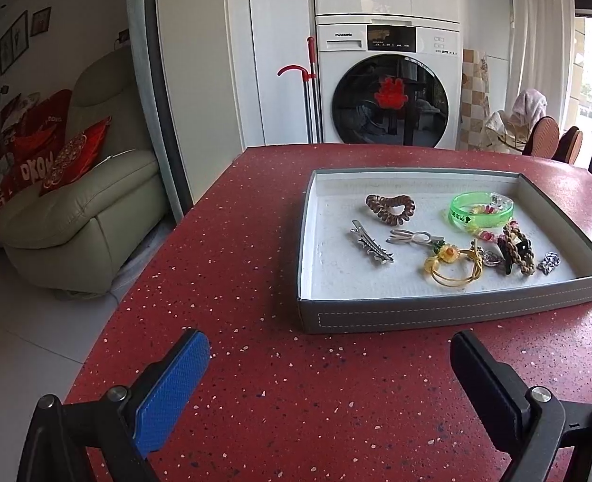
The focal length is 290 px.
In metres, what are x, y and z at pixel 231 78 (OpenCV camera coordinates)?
(-0.225, -0.531, 0.848)

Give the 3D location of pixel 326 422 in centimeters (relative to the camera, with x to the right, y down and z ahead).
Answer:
(1.6, 10.7, 14.9)

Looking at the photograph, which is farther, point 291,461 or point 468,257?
point 468,257

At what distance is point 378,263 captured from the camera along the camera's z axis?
25.1cm

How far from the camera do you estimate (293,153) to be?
0.52m

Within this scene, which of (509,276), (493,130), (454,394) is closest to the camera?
(454,394)

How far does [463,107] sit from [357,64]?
0.53m

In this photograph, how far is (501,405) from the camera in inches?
2.30

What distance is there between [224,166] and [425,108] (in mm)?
851

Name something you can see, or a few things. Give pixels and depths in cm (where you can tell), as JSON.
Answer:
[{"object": "cream sofa", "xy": [79, 212], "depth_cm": 70.8}, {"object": "shallow grey tray", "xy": [449, 314], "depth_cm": 17.9}, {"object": "braided rope bracelet", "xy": [519, 248]}, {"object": "yellow flower hair tie", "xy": [452, 265]}, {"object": "brown spiral hair tie", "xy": [390, 207]}, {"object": "small silver charm", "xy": [549, 262], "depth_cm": 20.3}]

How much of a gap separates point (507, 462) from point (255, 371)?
176 mm

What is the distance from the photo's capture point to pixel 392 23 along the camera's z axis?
2.851 ft

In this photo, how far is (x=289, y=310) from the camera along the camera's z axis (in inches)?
8.93

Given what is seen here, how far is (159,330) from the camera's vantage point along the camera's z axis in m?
0.22

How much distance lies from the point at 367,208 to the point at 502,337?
0.20m

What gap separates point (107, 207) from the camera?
82.3cm

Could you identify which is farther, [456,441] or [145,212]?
[145,212]

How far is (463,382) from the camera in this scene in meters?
0.09
